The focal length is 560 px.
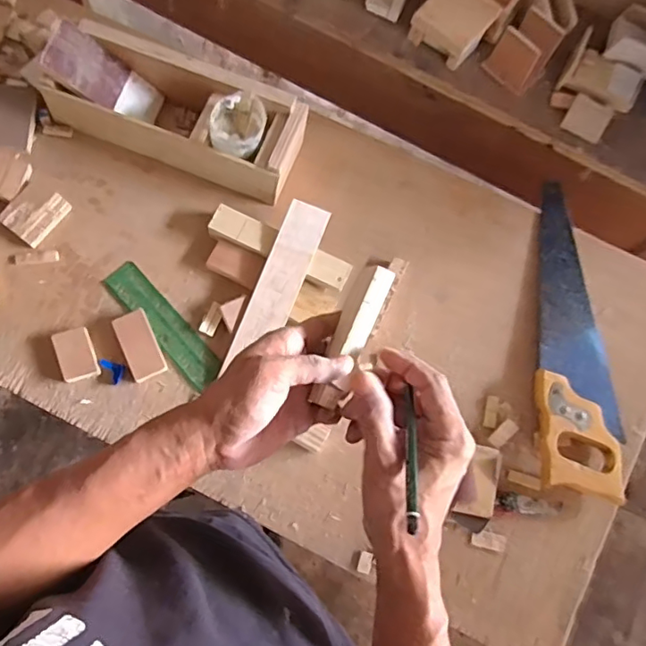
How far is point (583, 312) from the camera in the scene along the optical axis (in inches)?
30.20

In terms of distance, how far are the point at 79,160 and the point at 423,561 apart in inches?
25.56

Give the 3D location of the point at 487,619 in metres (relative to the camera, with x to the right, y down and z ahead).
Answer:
(0.186, 0.350, 0.658)

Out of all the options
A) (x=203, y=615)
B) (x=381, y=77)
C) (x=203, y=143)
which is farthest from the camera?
(x=381, y=77)

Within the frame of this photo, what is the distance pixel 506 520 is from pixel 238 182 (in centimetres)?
52.0

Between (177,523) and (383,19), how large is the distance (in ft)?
2.354

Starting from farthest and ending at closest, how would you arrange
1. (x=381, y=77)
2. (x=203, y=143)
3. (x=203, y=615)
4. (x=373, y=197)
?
1. (x=381, y=77)
2. (x=373, y=197)
3. (x=203, y=143)
4. (x=203, y=615)

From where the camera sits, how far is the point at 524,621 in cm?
65.9

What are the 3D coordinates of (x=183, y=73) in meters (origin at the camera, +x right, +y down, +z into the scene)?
(-0.189, -0.321, 0.738)

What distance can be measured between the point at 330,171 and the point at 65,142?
0.358 m

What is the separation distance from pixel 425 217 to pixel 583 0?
14.87 inches

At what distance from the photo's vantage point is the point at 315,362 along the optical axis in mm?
386

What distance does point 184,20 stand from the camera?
1.022 m

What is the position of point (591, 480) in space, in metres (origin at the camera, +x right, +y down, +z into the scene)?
(0.303, 0.187, 0.687)

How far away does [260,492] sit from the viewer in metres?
0.649

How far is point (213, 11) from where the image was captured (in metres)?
1.005

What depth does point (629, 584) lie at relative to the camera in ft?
4.748

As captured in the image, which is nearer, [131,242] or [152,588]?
[152,588]

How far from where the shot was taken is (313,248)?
27.48 inches

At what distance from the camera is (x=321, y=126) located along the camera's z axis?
0.791 meters

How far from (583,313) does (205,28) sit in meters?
0.798

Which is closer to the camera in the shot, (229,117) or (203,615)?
(203,615)
